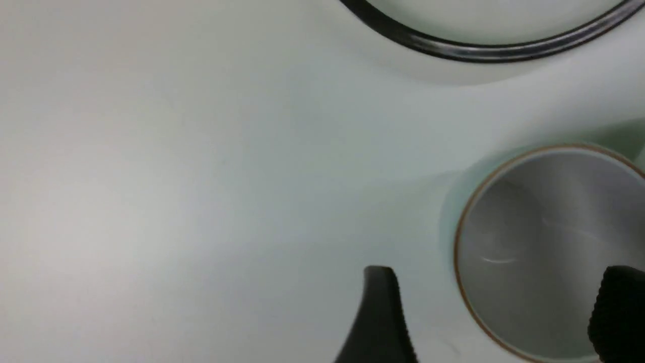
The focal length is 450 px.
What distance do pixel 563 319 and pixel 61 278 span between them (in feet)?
0.80

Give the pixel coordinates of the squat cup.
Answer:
(543,242)

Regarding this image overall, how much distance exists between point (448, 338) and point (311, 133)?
0.401 ft

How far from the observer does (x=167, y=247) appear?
23.1cm

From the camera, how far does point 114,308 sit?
235 millimetres

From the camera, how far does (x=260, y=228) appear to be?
227mm

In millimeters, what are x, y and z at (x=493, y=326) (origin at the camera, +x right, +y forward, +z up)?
(77, 206, -63)

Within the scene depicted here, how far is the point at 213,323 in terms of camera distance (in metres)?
0.23

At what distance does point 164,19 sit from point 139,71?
0.092 feet

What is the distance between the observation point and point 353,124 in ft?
0.72

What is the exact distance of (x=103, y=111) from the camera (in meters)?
0.23

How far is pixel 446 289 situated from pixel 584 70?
4.82 inches

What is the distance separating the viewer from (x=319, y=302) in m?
0.23

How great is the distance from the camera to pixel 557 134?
0.22m

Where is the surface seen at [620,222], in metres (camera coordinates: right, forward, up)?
(0.133, 0.205, -0.016)

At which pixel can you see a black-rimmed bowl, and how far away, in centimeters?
[483, 50], 19.7 centimeters
